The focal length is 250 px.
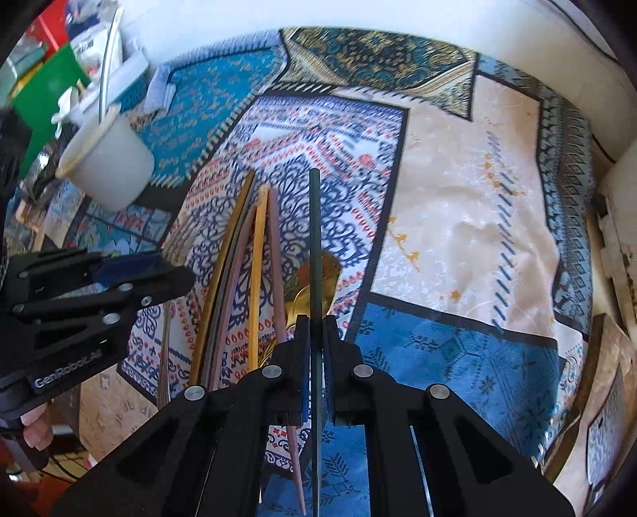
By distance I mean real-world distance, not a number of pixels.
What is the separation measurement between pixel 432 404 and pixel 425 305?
9.6cm

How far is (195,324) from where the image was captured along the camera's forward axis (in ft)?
0.524

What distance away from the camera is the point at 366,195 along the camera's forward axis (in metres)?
0.173

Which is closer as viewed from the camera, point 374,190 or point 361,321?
point 361,321

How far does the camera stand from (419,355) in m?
0.136

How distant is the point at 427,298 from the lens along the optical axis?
0.146 meters

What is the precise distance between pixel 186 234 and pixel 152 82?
1.009ft

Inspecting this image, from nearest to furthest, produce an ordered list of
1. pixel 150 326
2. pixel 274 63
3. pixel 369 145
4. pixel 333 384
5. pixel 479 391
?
pixel 333 384 → pixel 479 391 → pixel 150 326 → pixel 369 145 → pixel 274 63

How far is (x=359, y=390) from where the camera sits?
0.072m

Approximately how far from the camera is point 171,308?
0.165 meters

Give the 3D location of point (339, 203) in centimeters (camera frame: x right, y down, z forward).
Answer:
(2.0, -4.3, 17.3)

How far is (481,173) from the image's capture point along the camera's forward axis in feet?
0.559

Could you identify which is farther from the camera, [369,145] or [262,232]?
[369,145]

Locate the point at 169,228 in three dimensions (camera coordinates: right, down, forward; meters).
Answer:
(-0.126, -0.030, 0.190)

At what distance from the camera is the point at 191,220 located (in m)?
0.189

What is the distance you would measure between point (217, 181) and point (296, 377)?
18.3 cm

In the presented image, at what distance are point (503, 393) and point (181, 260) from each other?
0.265m

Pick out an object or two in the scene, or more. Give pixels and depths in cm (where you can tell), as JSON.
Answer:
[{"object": "gold spoon", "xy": [330, 280], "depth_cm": 14.5}, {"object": "green board", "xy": [44, 96]}, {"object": "black chopstick", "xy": [315, 239], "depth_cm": 12.9}]
